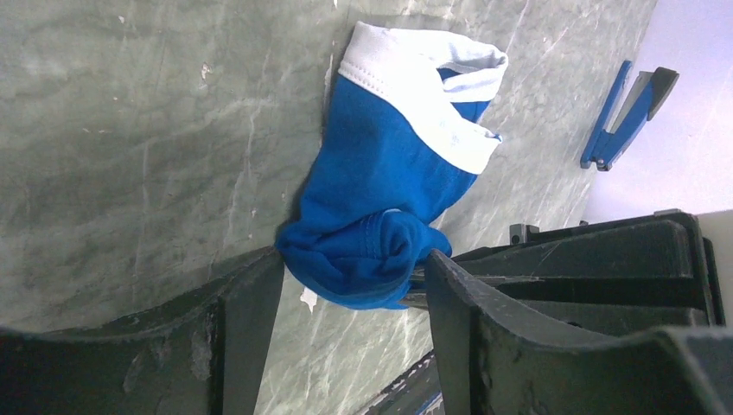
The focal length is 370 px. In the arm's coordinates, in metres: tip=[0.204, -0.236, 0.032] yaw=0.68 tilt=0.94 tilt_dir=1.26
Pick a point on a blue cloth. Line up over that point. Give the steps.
Blue cloth: pixel (383, 186)
Spot straight below the gripper: (350, 253)
Offset right in the image ≈ 0.018 m
Offset up in the image ≈ 0.024 m
Image right, in the arm's axes = (cos(yaw), sin(yaw)) = (cos(0.68), sin(0.68)) = (0.778, 0.629)
Image up, in the arm's axes = (-sin(yaw), cos(yaw)) = (-0.629, 0.778)
Move = offset right · image right + offset up · image up = 0.018 · (0.778, 0.629) + 0.024 · (-0.629, 0.778) = (-0.001, 0.030) m
Goal = tip + move = (0.204, -0.236) + (-0.001, 0.030) = (0.203, -0.206) m
Distance to move = √((-0.001)² + 0.030²) = 0.030 m
Lined up already (within 0.02 m)? 0.030 ≥ 0.02, so no
